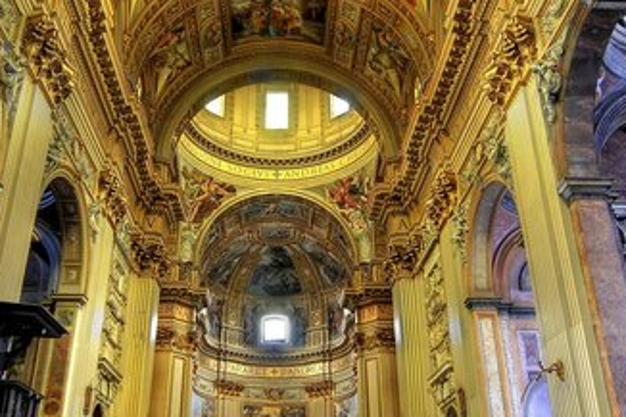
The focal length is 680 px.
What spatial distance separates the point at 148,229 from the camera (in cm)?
1917

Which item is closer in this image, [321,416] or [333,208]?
[333,208]

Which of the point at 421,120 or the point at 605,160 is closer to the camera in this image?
the point at 605,160

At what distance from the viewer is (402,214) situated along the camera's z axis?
19.3m

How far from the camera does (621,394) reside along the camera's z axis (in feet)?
26.2

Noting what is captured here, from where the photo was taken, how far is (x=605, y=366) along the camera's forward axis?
814 centimetres

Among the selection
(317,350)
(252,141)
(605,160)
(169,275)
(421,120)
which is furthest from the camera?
(317,350)

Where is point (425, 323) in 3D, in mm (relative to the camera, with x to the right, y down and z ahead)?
(2868, 2950, 17720)

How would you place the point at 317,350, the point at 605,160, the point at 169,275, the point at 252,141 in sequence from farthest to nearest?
the point at 317,350
the point at 252,141
the point at 169,275
the point at 605,160

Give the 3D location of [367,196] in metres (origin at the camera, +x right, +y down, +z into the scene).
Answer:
(1.91, -0.42, 24.00)

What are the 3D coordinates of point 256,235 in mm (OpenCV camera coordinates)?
(-2592, 1210, 30811)

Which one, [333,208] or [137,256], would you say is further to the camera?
[333,208]

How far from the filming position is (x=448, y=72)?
45.4 feet

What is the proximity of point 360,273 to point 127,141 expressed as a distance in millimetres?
11776

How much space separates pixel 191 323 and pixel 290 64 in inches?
382

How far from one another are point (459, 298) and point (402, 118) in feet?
22.1

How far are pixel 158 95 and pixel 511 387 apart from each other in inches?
476

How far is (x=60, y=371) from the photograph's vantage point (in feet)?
39.1

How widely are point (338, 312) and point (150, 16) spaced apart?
20.8 m

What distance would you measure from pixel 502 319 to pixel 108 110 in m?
9.27

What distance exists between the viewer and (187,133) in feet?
84.4

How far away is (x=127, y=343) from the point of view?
56.7 ft

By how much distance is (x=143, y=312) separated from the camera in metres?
18.2
